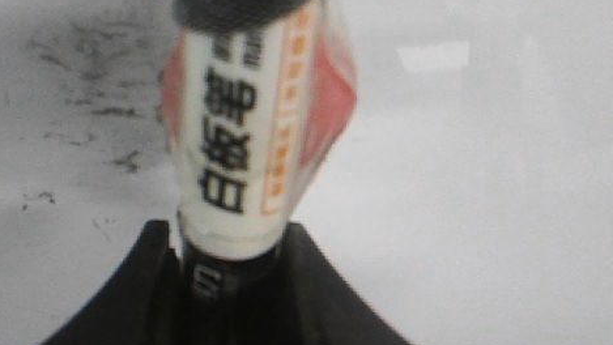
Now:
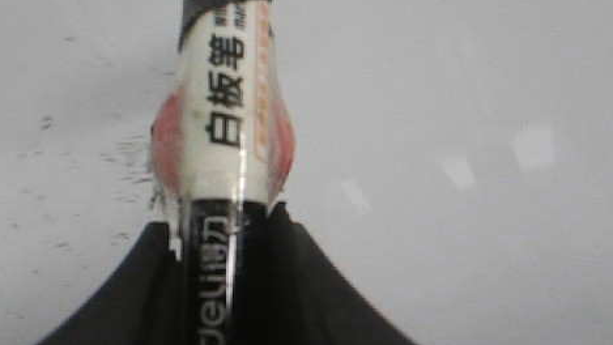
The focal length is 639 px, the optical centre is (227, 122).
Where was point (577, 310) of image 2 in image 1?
out of view
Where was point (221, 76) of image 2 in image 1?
moved
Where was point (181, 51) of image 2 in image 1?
moved
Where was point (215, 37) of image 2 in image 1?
moved
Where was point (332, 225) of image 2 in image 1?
[433, 240]
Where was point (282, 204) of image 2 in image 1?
moved
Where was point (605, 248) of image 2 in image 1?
out of view
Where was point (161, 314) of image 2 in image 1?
on the gripper
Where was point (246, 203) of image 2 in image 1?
moved
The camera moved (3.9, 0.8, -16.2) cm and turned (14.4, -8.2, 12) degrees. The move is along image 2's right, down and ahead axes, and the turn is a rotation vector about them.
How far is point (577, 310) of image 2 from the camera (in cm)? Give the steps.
Match in image 1: out of view, so can't triangulate
Depth by eye ~ 35.6 cm
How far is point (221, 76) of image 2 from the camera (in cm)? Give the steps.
Match in image 1: it moved, so can't triangulate
Depth by eye ~ 11.4 cm
